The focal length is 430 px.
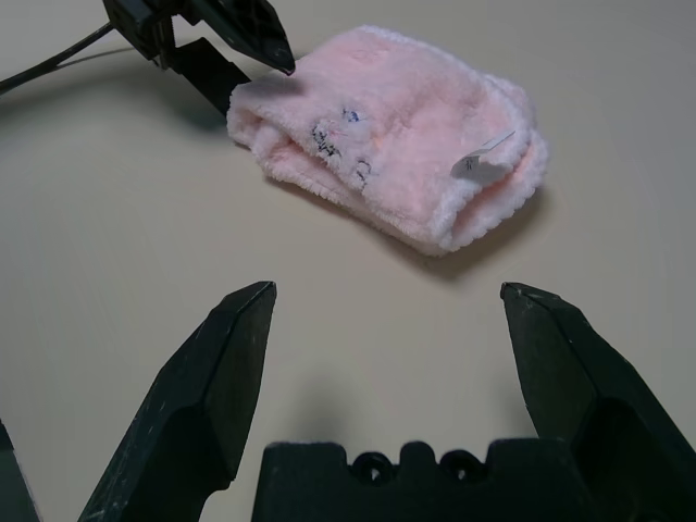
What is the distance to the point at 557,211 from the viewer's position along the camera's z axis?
0.227 meters

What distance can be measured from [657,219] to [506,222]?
0.084 metres

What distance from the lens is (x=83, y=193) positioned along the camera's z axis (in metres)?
0.222

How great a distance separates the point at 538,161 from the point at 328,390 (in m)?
0.158

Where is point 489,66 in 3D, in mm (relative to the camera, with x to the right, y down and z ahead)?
(121, -161, 347)

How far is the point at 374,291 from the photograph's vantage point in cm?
18.6

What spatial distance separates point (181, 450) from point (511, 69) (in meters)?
0.372

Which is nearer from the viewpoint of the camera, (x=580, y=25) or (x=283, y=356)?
(x=283, y=356)

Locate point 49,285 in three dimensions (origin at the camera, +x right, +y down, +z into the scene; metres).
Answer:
(-0.125, 0.009, 0.180)

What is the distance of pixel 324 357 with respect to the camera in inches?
6.42

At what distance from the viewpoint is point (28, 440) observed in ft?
0.452

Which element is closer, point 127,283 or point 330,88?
point 127,283

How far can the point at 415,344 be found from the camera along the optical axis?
0.554ft

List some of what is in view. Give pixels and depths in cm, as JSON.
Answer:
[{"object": "white tag", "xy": [481, 163], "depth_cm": 19.9}, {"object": "towel", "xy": [392, 129], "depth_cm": 23.9}, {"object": "dark logo", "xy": [327, 145], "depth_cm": 21.9}]

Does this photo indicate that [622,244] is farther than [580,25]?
No

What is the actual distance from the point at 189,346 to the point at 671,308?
201 mm

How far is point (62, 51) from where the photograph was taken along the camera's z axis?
33.5 cm

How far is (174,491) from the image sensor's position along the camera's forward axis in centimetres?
7.4
